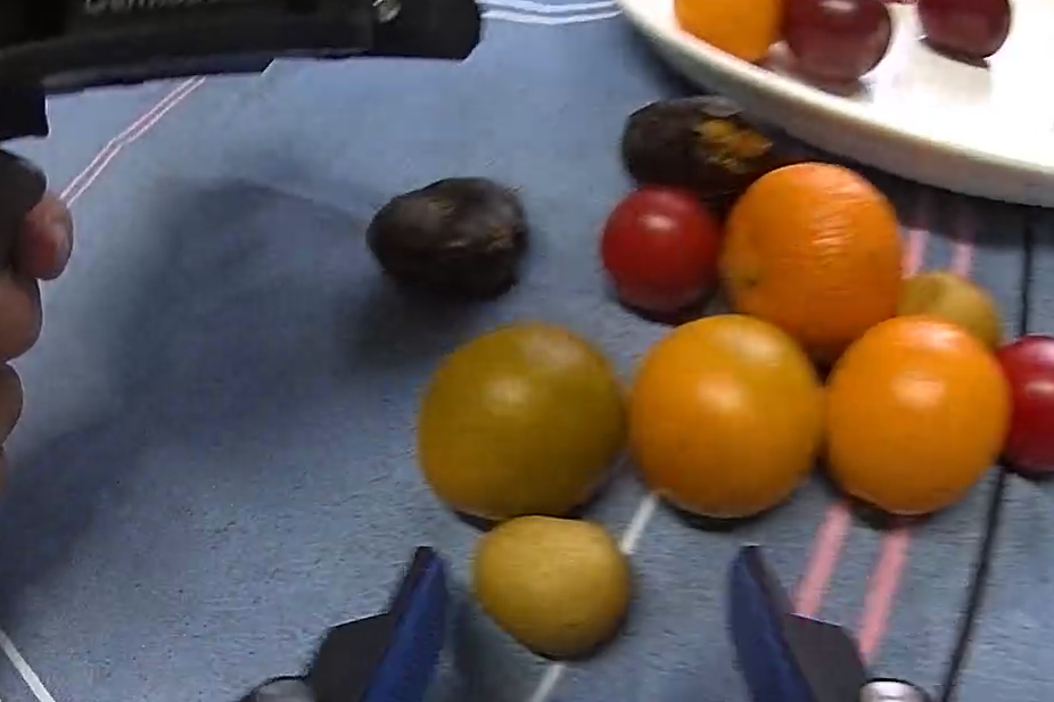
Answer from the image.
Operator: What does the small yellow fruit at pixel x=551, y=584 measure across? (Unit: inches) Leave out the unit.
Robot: 1.1
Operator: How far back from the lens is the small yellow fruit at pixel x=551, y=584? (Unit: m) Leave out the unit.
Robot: 0.116
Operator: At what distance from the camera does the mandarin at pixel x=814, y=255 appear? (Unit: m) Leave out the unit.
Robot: 0.136
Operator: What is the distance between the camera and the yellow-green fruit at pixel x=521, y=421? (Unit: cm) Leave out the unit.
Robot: 12.3
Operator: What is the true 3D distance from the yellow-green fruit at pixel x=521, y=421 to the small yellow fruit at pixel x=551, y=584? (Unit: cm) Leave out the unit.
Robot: 2.9
